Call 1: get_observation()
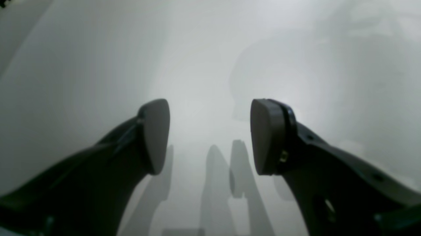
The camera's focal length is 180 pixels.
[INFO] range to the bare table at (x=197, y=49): 0.189 m
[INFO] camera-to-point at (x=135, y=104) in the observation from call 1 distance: 0.186 m
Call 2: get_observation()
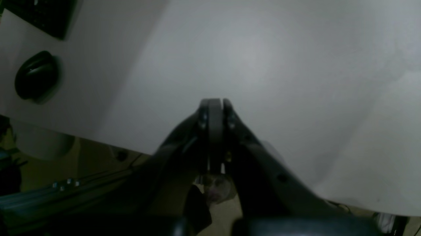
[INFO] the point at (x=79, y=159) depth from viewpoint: 1.464 m
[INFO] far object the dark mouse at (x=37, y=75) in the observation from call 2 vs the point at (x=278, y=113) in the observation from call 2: the dark mouse at (x=37, y=75) in the observation from call 2
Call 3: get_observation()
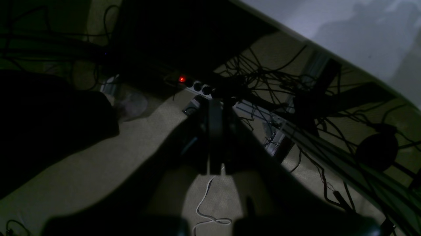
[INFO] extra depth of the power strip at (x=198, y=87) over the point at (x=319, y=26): 0.685 m
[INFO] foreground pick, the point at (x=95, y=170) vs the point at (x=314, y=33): the point at (x=314, y=33)
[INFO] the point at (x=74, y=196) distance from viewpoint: 1.014 m
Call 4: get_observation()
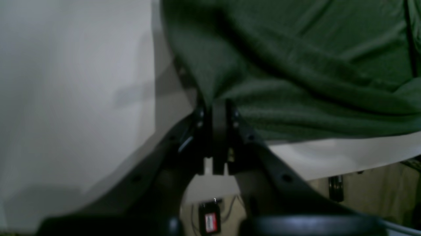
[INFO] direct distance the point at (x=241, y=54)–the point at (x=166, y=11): 0.066 m
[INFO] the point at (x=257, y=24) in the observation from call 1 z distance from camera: 0.182 m
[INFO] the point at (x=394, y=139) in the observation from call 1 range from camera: 0.129 m
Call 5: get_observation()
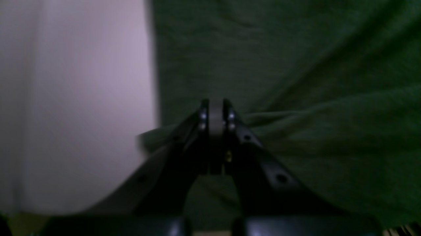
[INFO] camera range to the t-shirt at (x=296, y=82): 0.156 m
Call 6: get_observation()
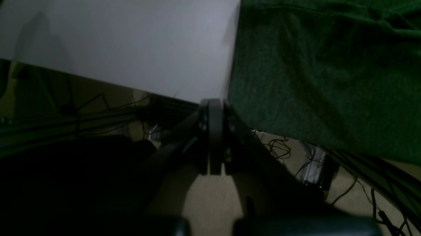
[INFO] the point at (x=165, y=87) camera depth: 0.197 m
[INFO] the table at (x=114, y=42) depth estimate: 0.205 m
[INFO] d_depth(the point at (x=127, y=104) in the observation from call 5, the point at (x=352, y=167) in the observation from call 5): 0.052 m
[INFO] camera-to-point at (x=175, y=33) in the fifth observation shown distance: 0.182 m
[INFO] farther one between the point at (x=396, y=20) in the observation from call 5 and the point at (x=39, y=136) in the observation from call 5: the point at (x=39, y=136) in the observation from call 5
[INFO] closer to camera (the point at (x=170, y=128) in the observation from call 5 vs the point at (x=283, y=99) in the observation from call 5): the point at (x=283, y=99) in the observation from call 5
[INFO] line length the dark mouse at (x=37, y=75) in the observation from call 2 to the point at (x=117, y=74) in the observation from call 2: 0.171 m
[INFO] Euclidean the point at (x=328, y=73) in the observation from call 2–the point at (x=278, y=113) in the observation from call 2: 0.057 m
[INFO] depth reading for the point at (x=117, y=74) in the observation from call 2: 0.261 m
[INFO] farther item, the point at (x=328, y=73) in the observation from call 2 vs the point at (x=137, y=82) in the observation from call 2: the point at (x=137, y=82) in the observation from call 2
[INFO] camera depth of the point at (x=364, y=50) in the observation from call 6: 0.154 m
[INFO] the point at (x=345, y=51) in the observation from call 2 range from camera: 0.157 m
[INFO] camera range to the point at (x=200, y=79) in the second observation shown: 0.214 m
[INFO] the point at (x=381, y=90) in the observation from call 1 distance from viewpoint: 0.140 m
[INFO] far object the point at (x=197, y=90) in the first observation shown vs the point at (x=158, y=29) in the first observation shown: the point at (x=158, y=29) in the first observation shown
